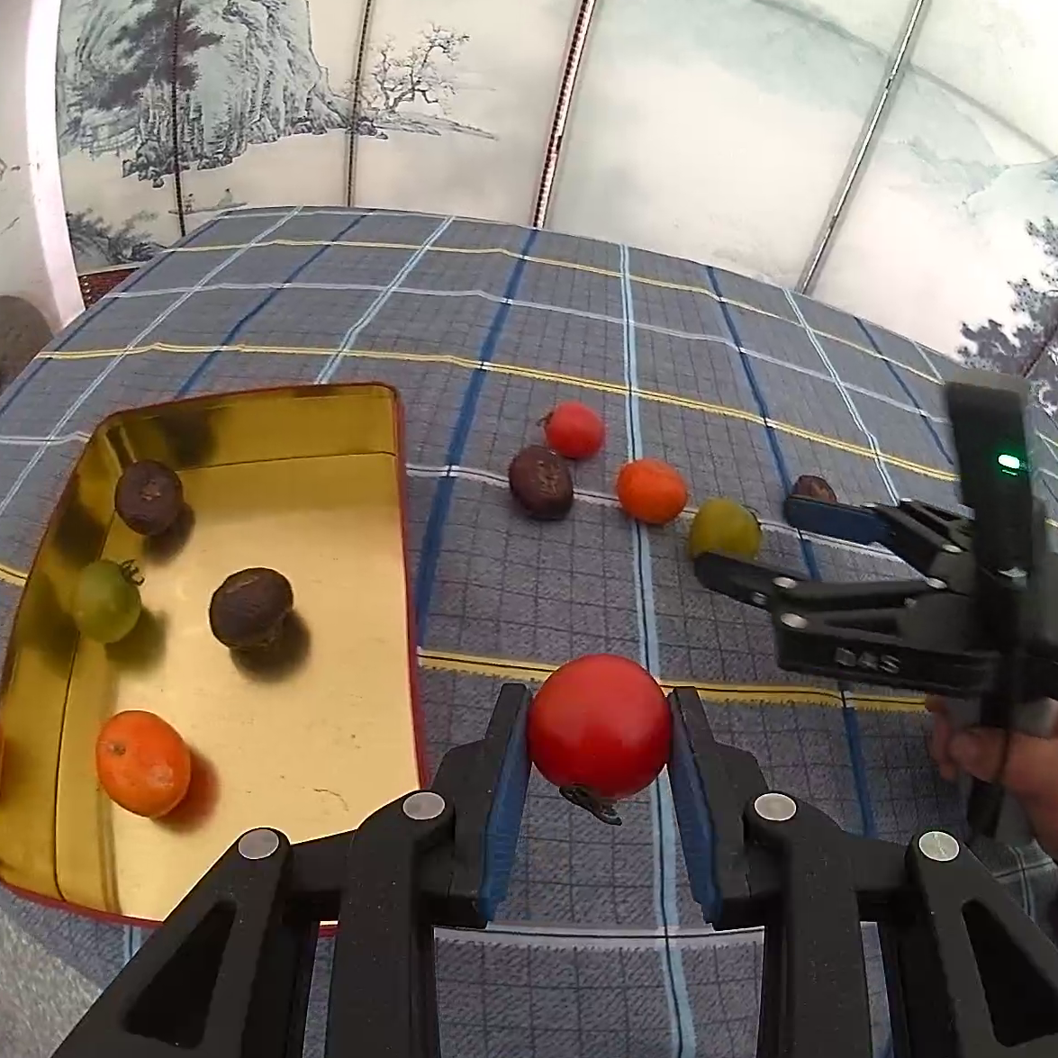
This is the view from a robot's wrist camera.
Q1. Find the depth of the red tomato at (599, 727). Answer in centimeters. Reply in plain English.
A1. The red tomato at (599, 727) appears at a camera distance of 10.1 cm.

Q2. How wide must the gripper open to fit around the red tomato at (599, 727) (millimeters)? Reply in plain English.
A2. The physical width of the red tomato at (599, 727) comes out to 29 mm.

